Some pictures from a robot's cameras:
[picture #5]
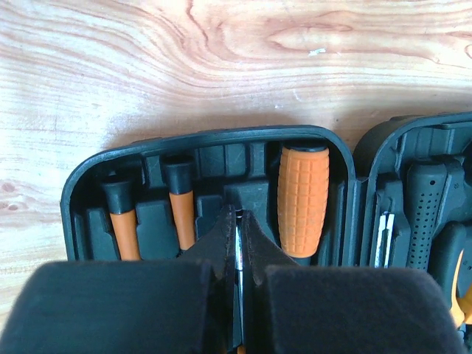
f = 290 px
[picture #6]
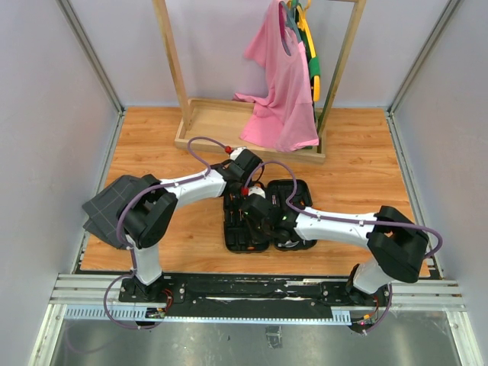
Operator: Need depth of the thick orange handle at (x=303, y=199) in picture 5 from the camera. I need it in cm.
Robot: 14.3
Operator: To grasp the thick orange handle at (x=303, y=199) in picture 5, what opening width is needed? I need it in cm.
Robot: 2.5
